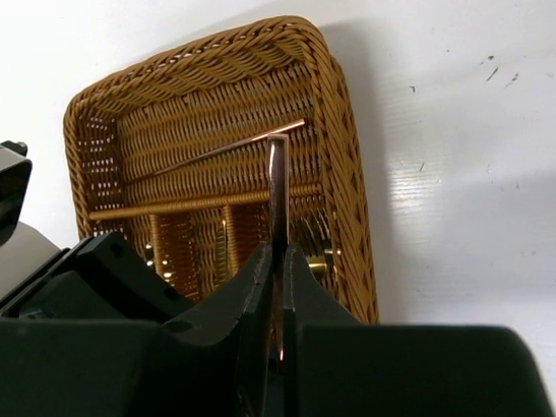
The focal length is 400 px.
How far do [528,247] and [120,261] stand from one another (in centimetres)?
26.2

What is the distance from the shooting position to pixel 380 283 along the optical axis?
0.327m

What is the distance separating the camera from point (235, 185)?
0.380 metres

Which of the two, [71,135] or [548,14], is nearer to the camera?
[548,14]

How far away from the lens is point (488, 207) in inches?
11.09

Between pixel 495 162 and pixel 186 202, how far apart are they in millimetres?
244

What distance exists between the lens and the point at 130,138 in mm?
438

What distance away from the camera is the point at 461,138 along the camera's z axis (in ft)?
0.936

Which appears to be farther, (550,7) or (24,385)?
(550,7)

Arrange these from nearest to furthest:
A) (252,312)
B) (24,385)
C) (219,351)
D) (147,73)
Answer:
(24,385), (219,351), (252,312), (147,73)

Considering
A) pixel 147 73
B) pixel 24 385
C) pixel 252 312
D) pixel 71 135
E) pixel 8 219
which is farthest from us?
pixel 71 135

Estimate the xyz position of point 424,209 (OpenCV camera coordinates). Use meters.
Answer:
(0.113, 0.000, 0.304)

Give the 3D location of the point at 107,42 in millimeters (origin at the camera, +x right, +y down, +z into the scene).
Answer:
(-193, -188, 453)

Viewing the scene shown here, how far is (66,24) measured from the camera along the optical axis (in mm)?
484

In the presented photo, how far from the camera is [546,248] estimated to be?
266 millimetres

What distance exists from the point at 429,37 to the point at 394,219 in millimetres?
140

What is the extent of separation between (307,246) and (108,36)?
332 millimetres

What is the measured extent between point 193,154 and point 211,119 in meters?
0.040

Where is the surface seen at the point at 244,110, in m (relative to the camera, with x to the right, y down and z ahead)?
(-0.030, -0.090, 0.365)

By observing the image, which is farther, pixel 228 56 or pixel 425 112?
pixel 228 56

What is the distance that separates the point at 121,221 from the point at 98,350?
17.04 inches

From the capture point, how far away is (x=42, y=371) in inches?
1.27

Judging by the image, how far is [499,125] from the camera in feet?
0.894
